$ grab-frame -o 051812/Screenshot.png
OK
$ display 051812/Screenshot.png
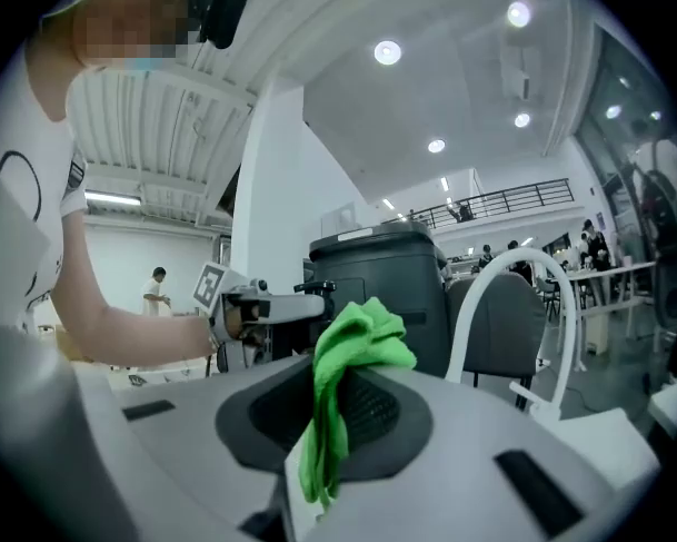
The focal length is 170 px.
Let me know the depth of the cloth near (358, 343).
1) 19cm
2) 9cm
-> 2
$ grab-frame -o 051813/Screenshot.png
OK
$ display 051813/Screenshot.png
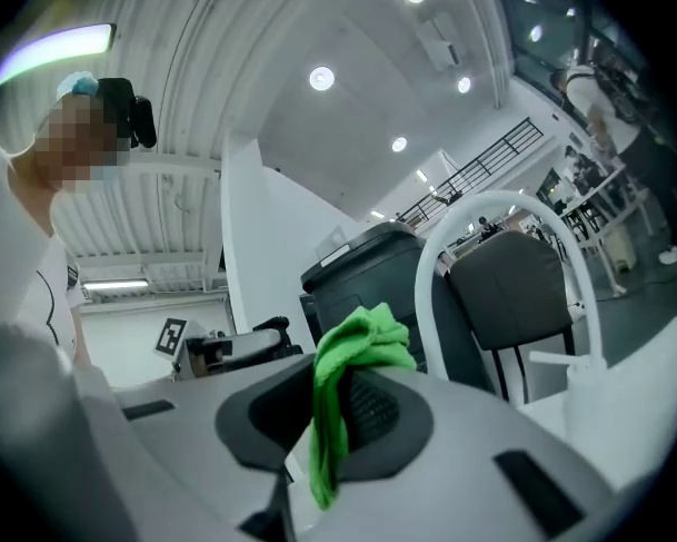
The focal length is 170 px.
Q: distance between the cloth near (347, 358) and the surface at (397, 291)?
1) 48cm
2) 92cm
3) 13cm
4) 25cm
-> 1
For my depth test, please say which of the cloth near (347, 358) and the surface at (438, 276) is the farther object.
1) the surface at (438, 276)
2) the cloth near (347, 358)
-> 1
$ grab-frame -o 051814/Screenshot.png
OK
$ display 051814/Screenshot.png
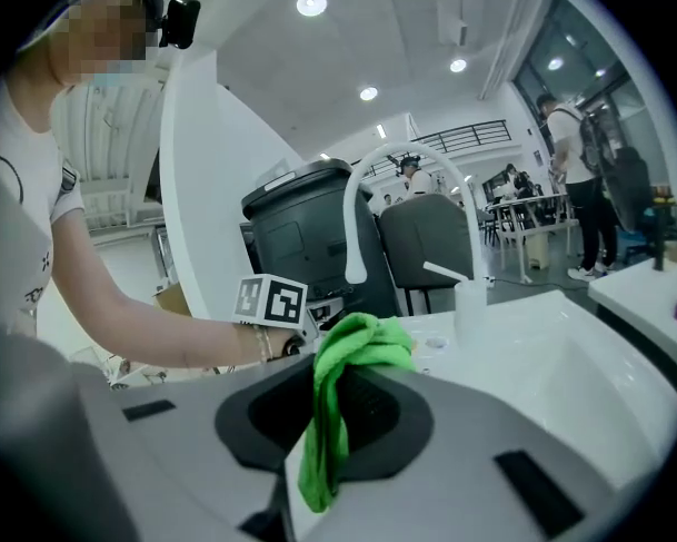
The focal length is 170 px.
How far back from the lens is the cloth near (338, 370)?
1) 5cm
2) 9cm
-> 2
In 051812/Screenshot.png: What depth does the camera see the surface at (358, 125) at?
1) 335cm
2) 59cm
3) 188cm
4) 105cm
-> 1
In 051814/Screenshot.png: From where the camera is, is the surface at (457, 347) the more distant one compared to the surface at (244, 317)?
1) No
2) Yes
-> 2
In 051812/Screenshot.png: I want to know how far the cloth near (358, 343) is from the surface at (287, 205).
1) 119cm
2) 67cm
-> 2
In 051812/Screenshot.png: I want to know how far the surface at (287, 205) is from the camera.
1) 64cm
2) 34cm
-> 1
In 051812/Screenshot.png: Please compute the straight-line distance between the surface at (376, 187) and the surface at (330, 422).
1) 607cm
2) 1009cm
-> 1
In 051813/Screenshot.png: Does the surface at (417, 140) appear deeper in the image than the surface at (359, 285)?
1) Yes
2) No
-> 1
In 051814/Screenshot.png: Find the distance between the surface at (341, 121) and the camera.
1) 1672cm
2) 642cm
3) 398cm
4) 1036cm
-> 3
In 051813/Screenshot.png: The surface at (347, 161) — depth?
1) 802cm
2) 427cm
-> 2
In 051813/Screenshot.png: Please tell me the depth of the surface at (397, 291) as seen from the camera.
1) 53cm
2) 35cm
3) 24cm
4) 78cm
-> 1
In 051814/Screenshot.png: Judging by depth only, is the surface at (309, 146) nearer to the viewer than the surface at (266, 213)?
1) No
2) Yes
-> 1
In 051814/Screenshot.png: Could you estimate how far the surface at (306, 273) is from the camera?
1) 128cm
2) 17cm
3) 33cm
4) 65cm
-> 4
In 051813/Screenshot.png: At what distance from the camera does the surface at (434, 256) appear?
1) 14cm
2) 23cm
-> 1
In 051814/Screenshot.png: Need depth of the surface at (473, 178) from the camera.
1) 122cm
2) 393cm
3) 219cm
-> 2
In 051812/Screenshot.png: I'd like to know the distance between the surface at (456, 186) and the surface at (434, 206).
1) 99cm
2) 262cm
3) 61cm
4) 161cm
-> 1
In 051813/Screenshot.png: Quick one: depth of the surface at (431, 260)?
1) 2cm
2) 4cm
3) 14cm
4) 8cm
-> 3
